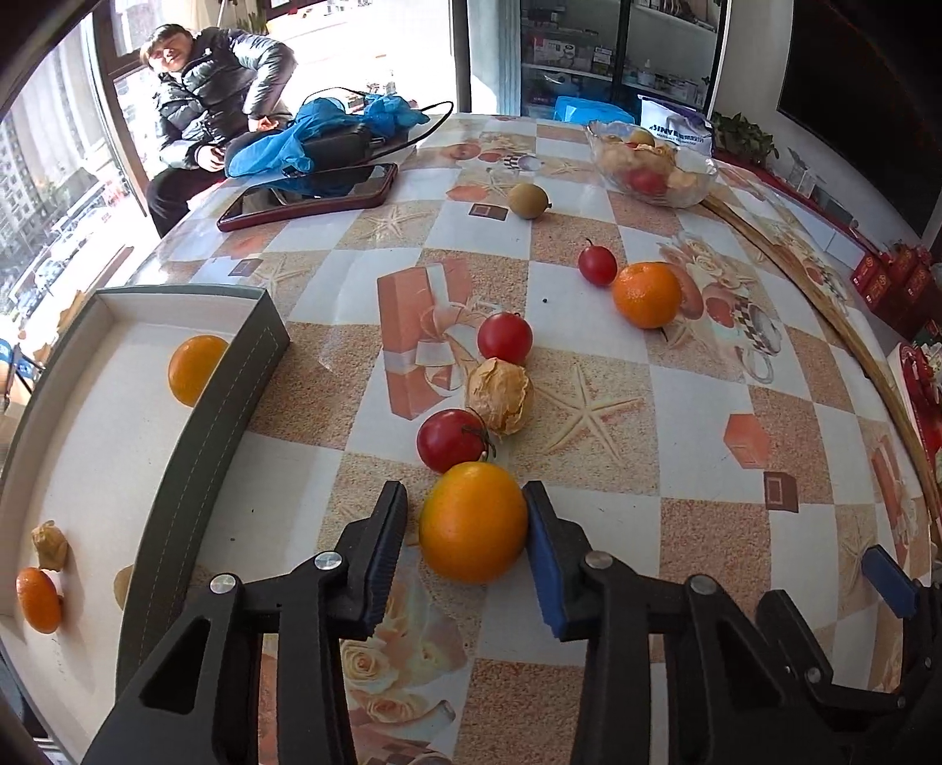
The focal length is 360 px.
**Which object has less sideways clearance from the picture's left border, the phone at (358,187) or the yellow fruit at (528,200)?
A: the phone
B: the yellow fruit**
A

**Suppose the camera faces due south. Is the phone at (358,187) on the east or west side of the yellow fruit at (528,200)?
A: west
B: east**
B

